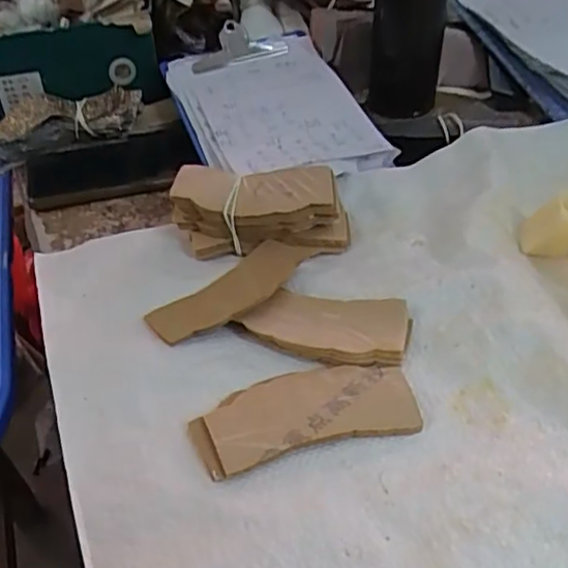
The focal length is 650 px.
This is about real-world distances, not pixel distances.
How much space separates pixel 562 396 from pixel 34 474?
1.027m

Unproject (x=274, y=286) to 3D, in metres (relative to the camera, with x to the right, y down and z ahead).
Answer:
(-0.006, 0.001, 0.419)

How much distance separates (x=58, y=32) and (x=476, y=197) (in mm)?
386

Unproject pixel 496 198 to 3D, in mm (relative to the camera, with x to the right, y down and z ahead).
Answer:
(159, -64, 496)

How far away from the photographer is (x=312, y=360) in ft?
1.258

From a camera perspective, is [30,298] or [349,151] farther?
[30,298]

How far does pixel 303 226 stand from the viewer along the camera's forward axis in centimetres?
45.6

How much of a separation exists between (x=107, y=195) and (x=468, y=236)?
281mm

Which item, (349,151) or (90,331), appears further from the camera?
(349,151)

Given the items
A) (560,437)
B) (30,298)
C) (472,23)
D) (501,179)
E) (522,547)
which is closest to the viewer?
(522,547)

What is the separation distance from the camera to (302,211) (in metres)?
0.450

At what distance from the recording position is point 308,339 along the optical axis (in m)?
0.388

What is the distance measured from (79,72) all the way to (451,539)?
0.508 m

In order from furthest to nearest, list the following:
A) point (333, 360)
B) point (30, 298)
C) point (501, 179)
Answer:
point (30, 298), point (501, 179), point (333, 360)

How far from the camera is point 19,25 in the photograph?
1.944 feet

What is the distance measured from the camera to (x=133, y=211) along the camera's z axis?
0.510 meters

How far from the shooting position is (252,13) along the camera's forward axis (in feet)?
2.178

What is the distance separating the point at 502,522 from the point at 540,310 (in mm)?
150

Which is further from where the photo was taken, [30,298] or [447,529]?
[30,298]

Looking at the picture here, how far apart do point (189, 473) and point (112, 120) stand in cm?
37.0

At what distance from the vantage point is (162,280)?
0.441 metres

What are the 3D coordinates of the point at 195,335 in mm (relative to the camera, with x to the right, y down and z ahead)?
(-55, 32, 398)

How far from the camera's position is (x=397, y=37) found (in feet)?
2.139
